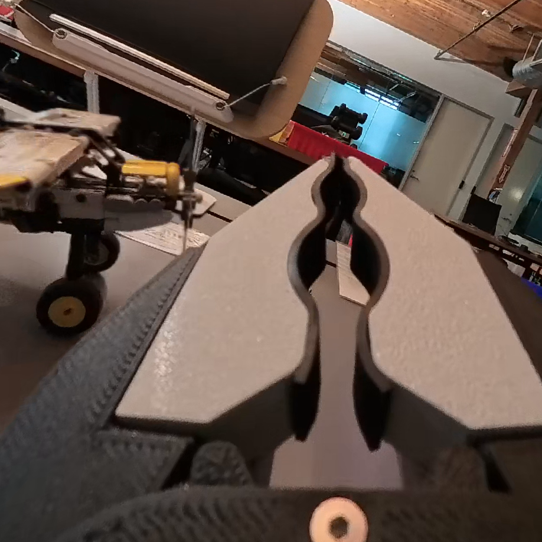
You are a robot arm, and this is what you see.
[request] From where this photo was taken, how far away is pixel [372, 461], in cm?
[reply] approx. 28.0 cm
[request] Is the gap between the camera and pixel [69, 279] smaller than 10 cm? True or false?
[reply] false
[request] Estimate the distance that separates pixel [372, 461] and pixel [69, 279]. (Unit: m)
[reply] approx. 0.199 m
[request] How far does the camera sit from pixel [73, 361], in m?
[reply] approx. 0.081 m
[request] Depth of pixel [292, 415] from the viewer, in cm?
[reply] approx. 7.6 cm
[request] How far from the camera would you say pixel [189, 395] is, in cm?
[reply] approx. 7.3 cm
